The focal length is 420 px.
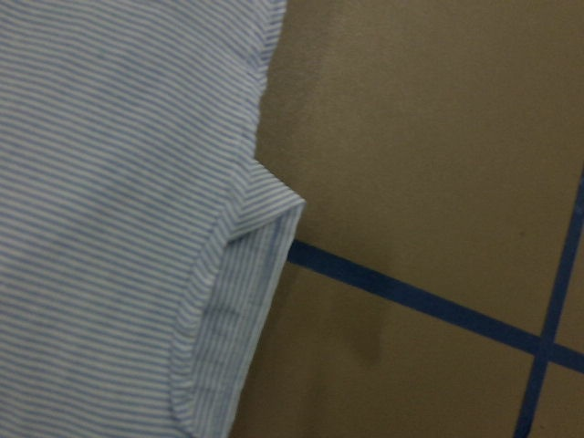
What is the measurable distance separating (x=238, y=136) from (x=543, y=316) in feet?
0.604

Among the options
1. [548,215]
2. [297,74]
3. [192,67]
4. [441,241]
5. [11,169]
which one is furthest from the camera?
[548,215]

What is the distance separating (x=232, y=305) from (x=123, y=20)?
0.107 m

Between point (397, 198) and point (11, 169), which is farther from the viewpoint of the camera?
point (397, 198)

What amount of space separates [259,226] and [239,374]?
5.6cm

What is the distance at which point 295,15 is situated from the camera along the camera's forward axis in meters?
0.183

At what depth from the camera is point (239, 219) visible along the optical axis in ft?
0.494

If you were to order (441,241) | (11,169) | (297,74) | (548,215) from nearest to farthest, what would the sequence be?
(11,169), (297,74), (441,241), (548,215)

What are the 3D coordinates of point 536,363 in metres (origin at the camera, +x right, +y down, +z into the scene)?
(0.125, 0.075, 0.216)

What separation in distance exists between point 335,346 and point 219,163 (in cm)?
9.3

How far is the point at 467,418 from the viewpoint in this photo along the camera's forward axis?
0.201 m

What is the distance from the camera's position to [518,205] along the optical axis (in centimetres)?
22.0

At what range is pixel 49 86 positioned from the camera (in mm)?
137

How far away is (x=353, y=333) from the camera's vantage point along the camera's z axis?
185mm

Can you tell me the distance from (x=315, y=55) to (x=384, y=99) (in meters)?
0.038

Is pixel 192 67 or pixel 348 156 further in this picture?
pixel 348 156

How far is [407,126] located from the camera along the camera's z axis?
0.656 ft

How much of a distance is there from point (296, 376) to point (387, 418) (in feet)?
0.159

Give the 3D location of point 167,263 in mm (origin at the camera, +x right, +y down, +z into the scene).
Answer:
(-42, 15, 142)

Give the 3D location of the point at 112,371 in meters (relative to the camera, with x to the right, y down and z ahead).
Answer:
(-0.056, 0.048, 0.132)

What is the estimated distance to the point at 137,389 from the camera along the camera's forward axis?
0.440 feet

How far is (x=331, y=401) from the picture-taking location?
0.180 metres
